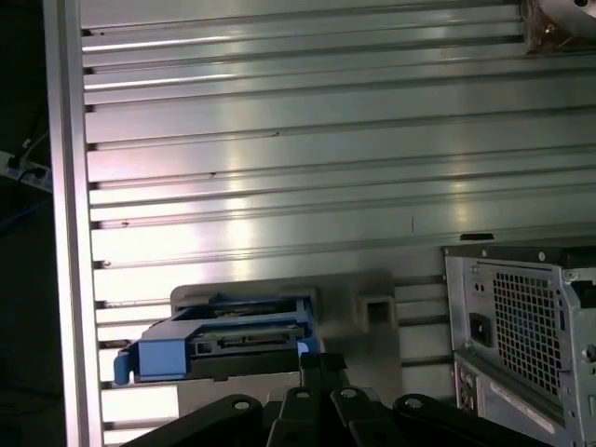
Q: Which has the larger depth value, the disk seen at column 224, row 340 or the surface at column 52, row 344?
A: the surface at column 52, row 344
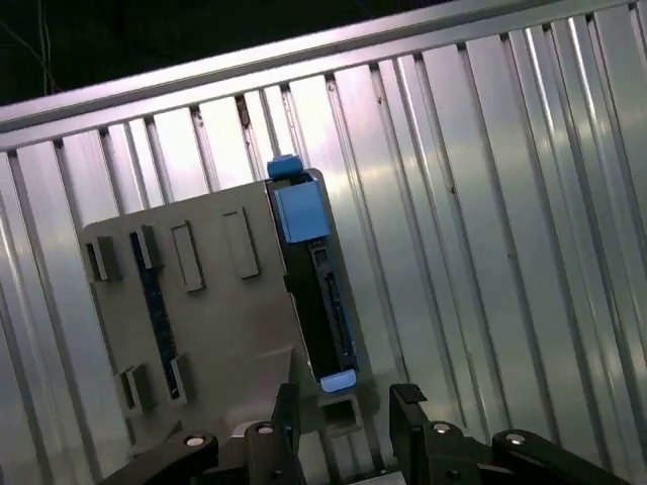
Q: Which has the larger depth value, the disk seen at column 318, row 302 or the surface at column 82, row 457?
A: the surface at column 82, row 457
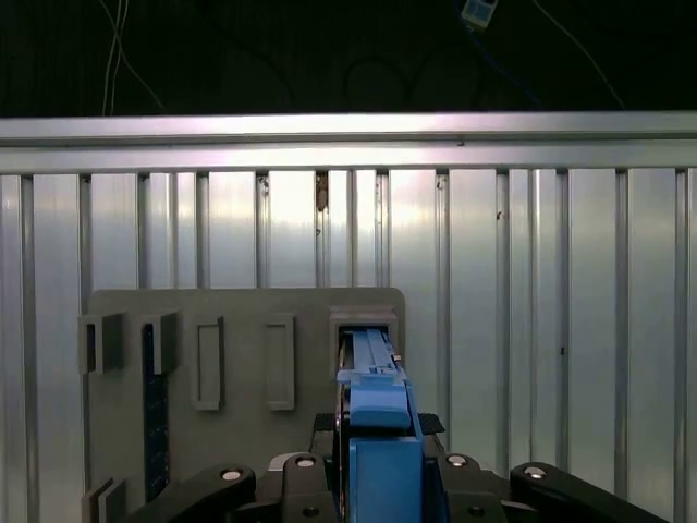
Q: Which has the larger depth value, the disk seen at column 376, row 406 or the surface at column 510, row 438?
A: the surface at column 510, row 438
